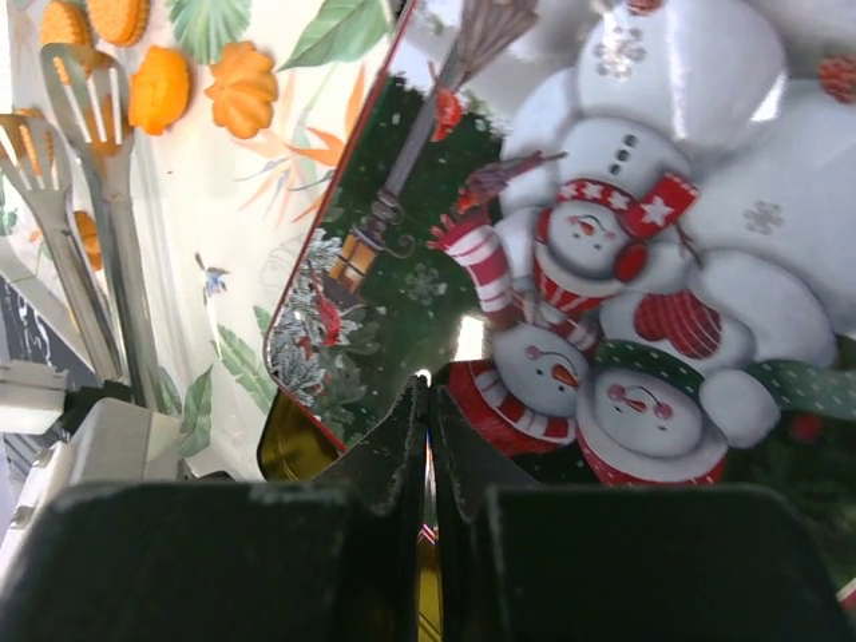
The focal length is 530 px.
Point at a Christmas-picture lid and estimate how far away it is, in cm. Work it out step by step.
Position in the image: (625, 355)
Edge pixels: (599, 347), (702, 383)
Apparent span = sqrt((702 - 599)^2 + (383 - 347)^2) = 109 px
Real span: about 2.5 cm
Distance from the camera = focal length * real span / apparent span = 530 * 2.5 / 109 = 12.2 cm
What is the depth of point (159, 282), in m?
0.338
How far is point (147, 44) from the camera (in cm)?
29.0
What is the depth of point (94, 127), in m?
0.298
